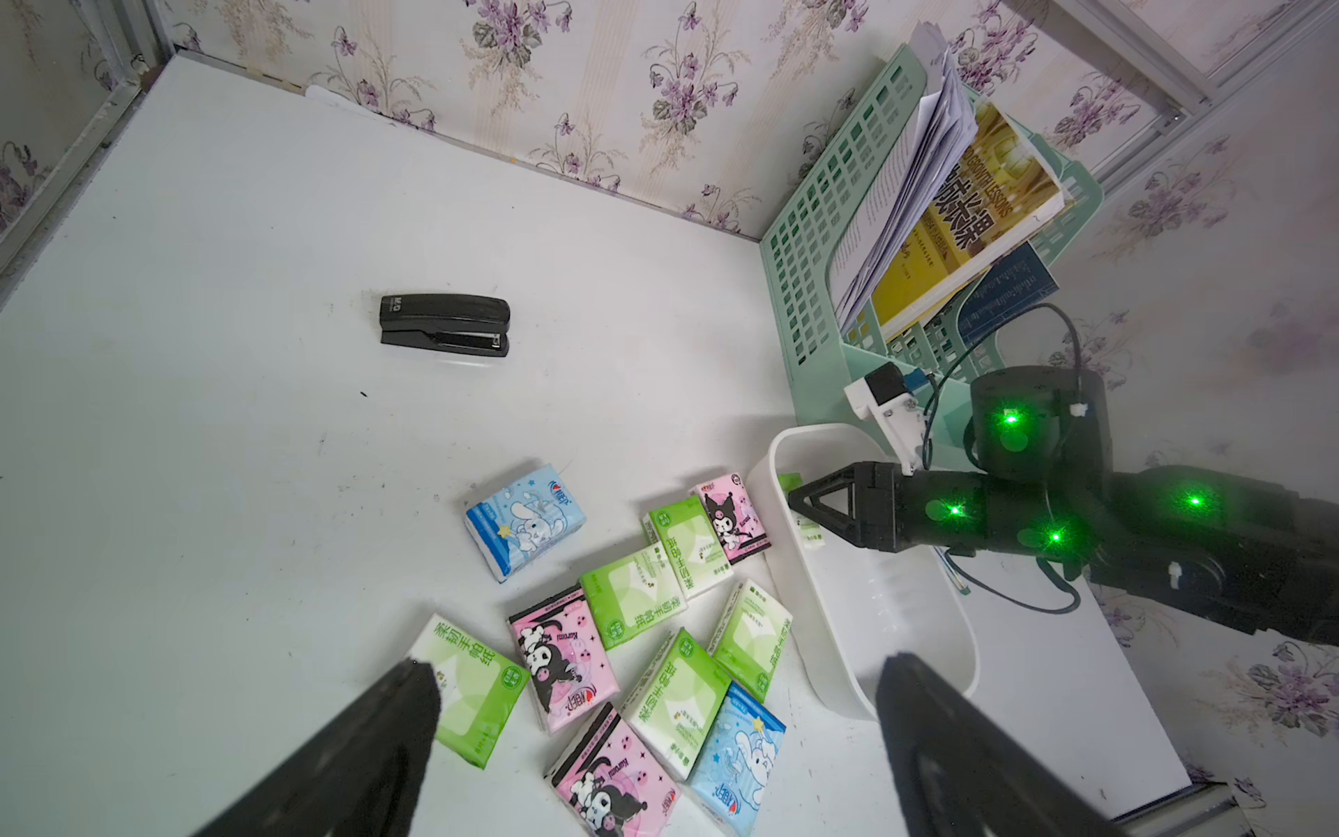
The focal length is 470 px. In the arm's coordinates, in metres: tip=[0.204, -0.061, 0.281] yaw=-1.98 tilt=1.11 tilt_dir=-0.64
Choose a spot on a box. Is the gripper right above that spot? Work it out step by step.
Box: at (750, 635)
Where the gripper would land: (490, 724)
Error right in the picture ≈ 0.190 m
Error up in the picture ≈ 0.059 m
Picture right, in the arm's axes = (cos(yaw), sin(yaw)) = (cos(-1.98), sin(-1.98)) = (-0.398, -0.917)
Picture up, in the arm's axes = (-sin(yaw), cos(yaw)) = (0.917, -0.398)
Move = error right · picture right + error up · picture up = 0.190 · (-0.398, -0.917) + 0.059 · (0.917, -0.398) = (-0.022, -0.198) m
New position = tip + move = (0.204, -0.061) + (-0.022, -0.198) = (0.182, -0.259) m
Length of the move = √((-0.022)² + (-0.198)²) = 0.199 m
Lined up (within 0.02 m)? 0.199 ≥ 0.02, so no
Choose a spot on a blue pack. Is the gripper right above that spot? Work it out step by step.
Blue pack: at (532, 513)
Where the gripper would land: (490, 724)
Error right in the picture ≈ 0.007 m
Error up in the picture ≈ 0.128 m
Picture right, in the arm's axes = (cos(yaw), sin(yaw)) = (cos(-1.98), sin(-1.98)) = (-0.398, -0.917)
Picture up, in the arm's axes = (-sin(yaw), cos(yaw)) = (0.917, -0.398)
Move = error right · picture right + error up · picture up = 0.007 · (-0.398, -0.917) + 0.128 · (0.917, -0.398) = (0.115, -0.057) m
New position = tip + move = (0.204, -0.061) + (0.115, -0.057) = (0.319, -0.118) m
Length of the move = √(0.115² + (-0.057)²) = 0.128 m
Lined up (within 0.02 m)? 0.128 ≥ 0.02, so no
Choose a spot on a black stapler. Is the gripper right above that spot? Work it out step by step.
Black stapler: at (457, 323)
Where the gripper would land: (490, 724)
Error right in the picture ≈ -0.078 m
Error up in the picture ≈ 0.269 m
Picture right, in the arm's axes = (cos(yaw), sin(yaw)) = (cos(-1.98), sin(-1.98)) = (-0.398, -0.917)
Picture up, in the arm's axes = (-sin(yaw), cos(yaw)) = (0.917, -0.398)
Move = error right · picture right + error up · picture up = -0.078 · (-0.398, -0.917) + 0.269 · (0.917, -0.398) = (0.278, -0.036) m
New position = tip + move = (0.204, -0.061) + (0.278, -0.036) = (0.482, -0.097) m
Length of the move = √(0.278² + (-0.036)²) = 0.280 m
Lined up (within 0.02 m)? 0.280 ≥ 0.02, so no
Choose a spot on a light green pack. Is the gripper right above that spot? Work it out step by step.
Light green pack: at (671, 704)
Where the gripper would land: (490, 724)
Error right in the picture ≈ 0.119 m
Error up in the picture ≈ 0.011 m
Picture right, in the arm's axes = (cos(yaw), sin(yaw)) = (cos(-1.98), sin(-1.98)) = (-0.398, -0.917)
Picture up, in the arm's axes = (-sin(yaw), cos(yaw)) = (0.917, -0.398)
Move = error right · picture right + error up · picture up = 0.119 · (-0.398, -0.917) + 0.011 · (0.917, -0.398) = (-0.037, -0.114) m
New position = tip + move = (0.204, -0.061) + (-0.037, -0.114) = (0.167, -0.175) m
Length of the move = √((-0.037)² + (-0.114)²) = 0.120 m
Lined up (within 0.02 m)? 0.120 ≥ 0.02, so no
